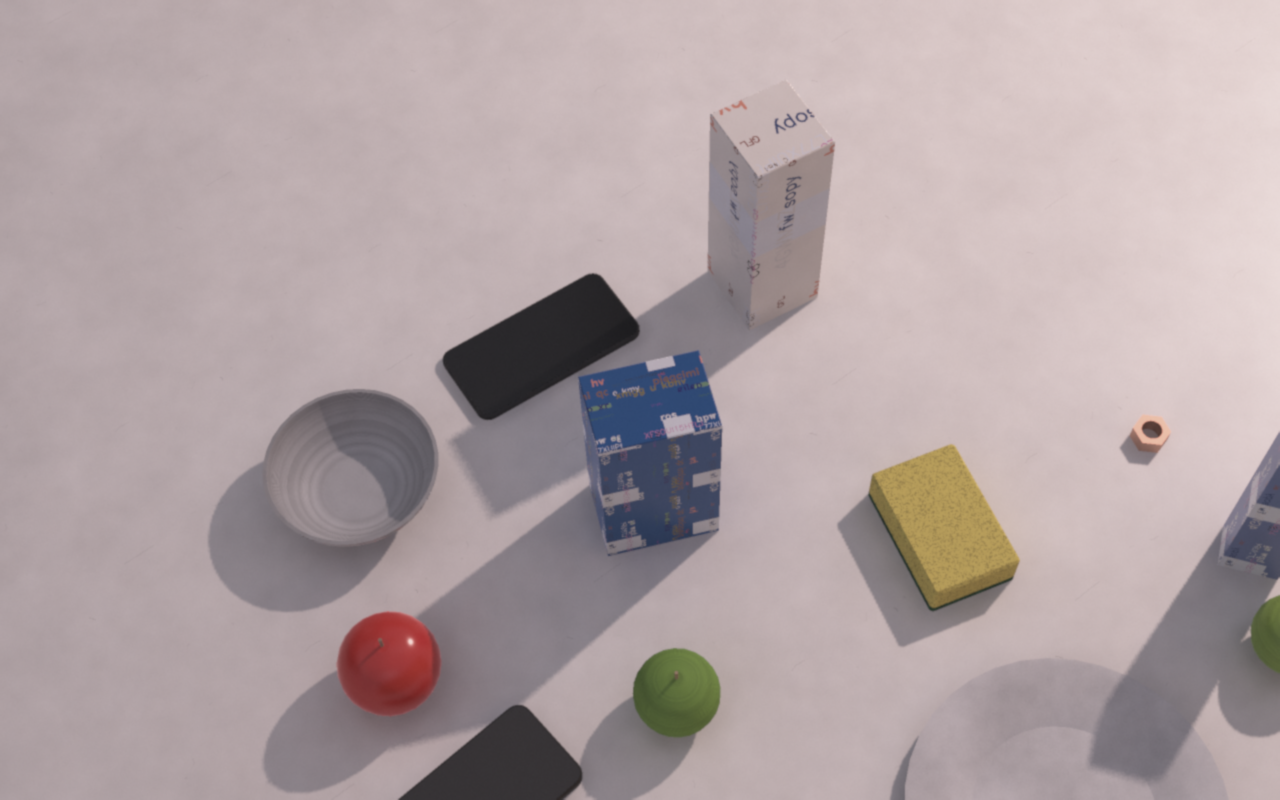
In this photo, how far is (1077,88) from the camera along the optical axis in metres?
1.583

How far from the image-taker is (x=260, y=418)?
1431 mm

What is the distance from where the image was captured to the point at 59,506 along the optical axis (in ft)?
4.577

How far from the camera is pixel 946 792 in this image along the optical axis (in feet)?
4.107

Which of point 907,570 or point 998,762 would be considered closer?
point 998,762

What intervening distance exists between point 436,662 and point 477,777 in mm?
87

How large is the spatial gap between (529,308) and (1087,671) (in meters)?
0.532

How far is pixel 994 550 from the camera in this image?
132.0 centimetres

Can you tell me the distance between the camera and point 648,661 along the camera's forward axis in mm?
1268

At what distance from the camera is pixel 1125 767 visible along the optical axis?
1264 millimetres

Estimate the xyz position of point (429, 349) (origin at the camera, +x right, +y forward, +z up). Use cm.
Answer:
(-17.4, 146.0, 4.2)

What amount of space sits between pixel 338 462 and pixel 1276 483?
0.705 m

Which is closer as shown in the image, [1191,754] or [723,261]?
[1191,754]

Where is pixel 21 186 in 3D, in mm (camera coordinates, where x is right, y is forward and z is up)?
(-545, 1555, 188)

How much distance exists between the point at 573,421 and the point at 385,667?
27.5cm

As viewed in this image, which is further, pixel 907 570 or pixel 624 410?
pixel 907 570

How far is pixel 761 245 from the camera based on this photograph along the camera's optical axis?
1362 mm
